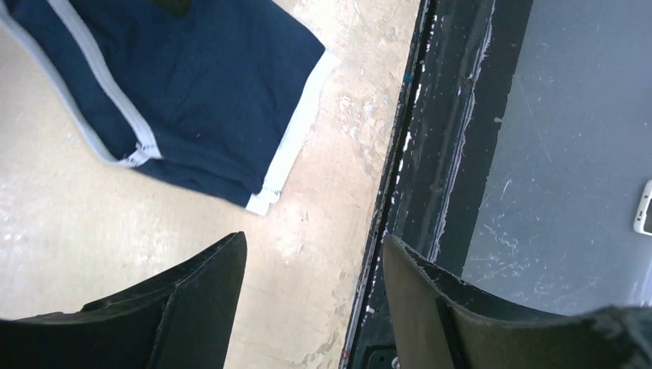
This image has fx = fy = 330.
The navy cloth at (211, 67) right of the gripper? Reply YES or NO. NO.
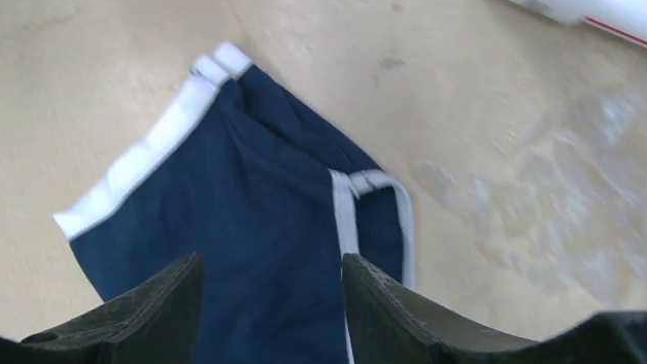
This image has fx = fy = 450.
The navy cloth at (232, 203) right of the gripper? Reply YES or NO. NO.
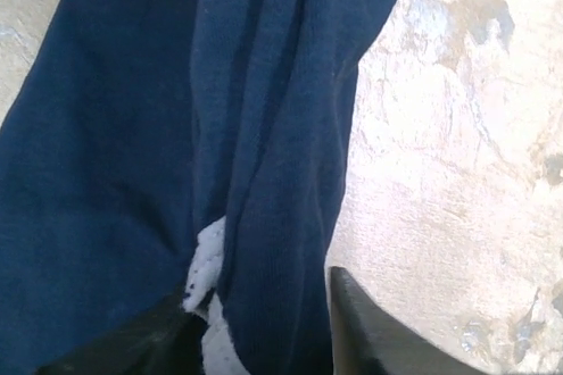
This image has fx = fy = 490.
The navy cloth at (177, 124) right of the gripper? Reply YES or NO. NO.
